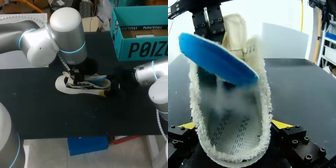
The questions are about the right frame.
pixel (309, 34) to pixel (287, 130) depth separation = 1.569 metres
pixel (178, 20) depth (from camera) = 0.921 metres
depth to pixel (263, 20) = 1.424 metres
